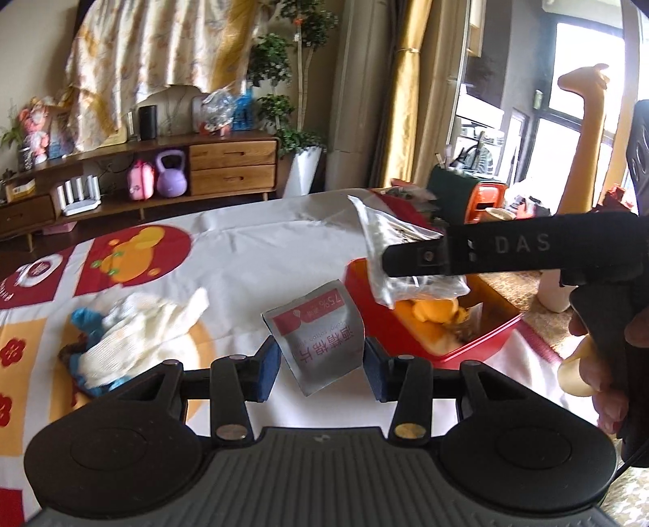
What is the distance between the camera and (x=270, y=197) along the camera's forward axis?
1893 mm

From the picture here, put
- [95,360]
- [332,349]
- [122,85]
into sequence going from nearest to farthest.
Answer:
[332,349] < [95,360] < [122,85]

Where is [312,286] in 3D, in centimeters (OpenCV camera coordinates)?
(-1.4, 2.5, 44.7)

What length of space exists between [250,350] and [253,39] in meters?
1.826

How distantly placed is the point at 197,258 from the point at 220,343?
0.203 m

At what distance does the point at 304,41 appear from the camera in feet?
4.733

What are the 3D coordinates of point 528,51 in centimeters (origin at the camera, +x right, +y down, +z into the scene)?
(184.7, -195.4, 168.6)

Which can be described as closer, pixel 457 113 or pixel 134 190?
pixel 134 190

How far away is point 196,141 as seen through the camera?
4.765ft

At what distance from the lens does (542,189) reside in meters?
2.379

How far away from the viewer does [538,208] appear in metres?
2.170

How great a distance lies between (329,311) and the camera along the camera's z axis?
14.0 centimetres

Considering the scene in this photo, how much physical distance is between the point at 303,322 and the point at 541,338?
1.472ft

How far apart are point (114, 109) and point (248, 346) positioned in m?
1.723

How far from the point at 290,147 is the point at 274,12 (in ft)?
3.047

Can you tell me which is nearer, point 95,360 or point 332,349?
point 332,349

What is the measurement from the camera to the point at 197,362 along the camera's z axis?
284 millimetres

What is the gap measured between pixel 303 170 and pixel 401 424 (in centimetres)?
188.5

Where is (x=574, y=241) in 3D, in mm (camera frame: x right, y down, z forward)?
(79, -9, 70)

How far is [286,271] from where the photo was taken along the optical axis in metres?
0.474

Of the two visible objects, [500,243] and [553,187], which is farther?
[553,187]

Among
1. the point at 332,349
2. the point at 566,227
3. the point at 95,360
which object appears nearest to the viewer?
the point at 566,227

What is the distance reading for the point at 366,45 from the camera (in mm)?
1439
